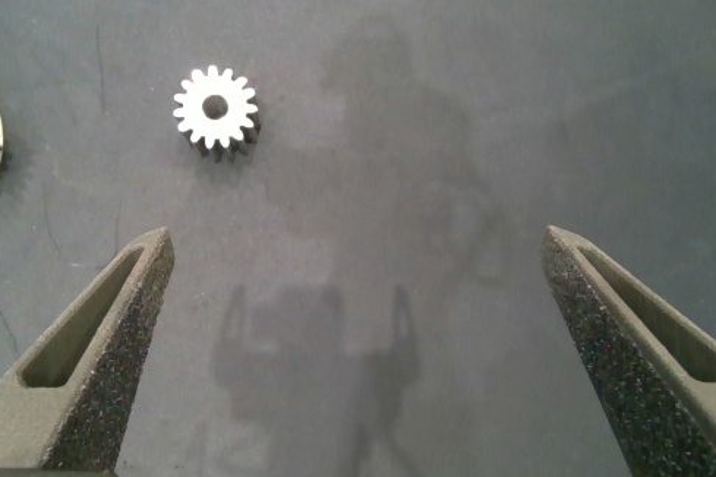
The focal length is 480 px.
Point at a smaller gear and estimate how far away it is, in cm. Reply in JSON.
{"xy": [215, 116], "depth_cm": 29.7}
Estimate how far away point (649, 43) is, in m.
0.325
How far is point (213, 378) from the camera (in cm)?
30.6
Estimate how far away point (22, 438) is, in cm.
6.9
